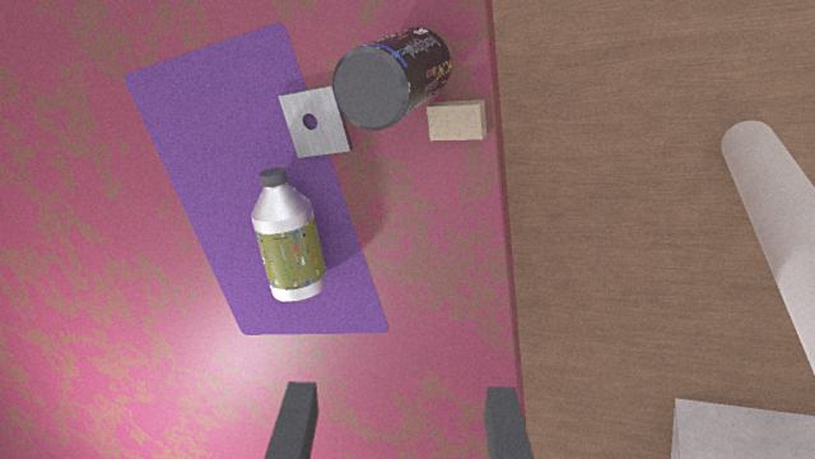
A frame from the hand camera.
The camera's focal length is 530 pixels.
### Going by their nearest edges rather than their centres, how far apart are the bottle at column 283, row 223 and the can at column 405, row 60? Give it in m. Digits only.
0.157

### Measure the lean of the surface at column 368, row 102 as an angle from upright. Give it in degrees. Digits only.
90

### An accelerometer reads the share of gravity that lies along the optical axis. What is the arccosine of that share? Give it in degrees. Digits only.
34

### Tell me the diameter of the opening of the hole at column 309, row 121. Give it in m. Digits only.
0.019

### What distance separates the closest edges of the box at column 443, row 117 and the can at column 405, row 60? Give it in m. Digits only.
0.006

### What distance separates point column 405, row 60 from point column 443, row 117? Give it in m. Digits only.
0.110

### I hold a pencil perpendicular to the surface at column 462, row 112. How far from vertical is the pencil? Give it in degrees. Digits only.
1

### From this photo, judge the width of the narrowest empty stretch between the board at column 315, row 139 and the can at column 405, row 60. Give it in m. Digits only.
0.065

